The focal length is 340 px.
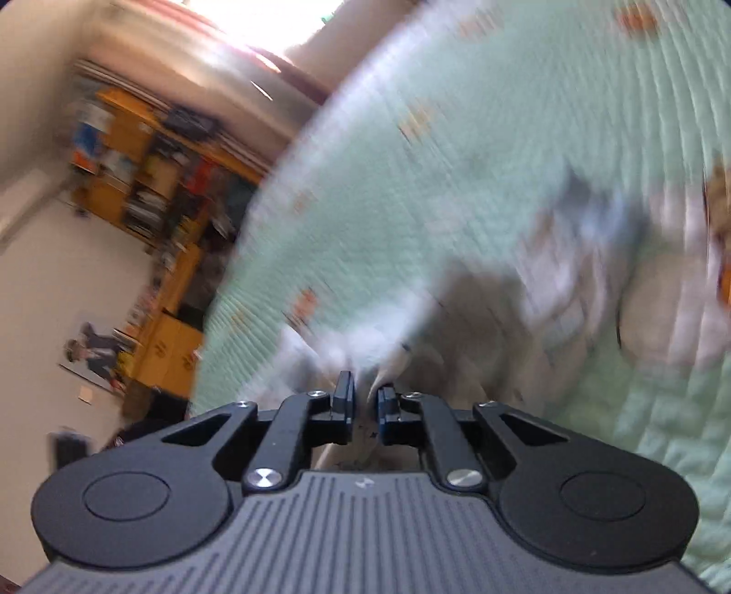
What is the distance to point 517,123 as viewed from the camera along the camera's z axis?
284 mm

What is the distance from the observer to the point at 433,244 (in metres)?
0.314

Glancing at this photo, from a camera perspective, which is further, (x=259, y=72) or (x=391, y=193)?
(x=259, y=72)

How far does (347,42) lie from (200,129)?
1.162m

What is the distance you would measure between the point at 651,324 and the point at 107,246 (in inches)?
115.01

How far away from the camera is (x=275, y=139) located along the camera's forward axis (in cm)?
215.4

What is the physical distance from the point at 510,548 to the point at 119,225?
304.6cm

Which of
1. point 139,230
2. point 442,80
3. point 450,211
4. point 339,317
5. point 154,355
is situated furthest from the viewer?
point 139,230

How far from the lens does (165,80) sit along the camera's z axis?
1769mm

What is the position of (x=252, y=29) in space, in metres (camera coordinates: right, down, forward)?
(-0.811, -1.918, 1.785)

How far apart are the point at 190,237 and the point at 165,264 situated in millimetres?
324

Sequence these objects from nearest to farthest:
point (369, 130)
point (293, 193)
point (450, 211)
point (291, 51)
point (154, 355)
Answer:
point (450, 211) → point (369, 130) → point (293, 193) → point (154, 355) → point (291, 51)

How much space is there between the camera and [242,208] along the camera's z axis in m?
2.275

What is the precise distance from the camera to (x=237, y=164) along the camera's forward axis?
212.2 centimetres

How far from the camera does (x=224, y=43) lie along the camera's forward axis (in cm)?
171.1

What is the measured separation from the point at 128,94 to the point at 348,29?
1679 millimetres

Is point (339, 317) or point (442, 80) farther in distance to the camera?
point (442, 80)

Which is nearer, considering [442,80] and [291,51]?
[442,80]

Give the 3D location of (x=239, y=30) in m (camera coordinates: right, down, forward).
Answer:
(-0.894, -1.889, 1.737)

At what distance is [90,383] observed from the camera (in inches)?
57.52

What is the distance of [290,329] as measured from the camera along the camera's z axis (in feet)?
1.699

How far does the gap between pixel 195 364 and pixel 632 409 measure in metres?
1.722

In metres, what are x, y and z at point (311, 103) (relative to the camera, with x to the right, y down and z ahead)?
(-0.373, -1.341, 2.068)
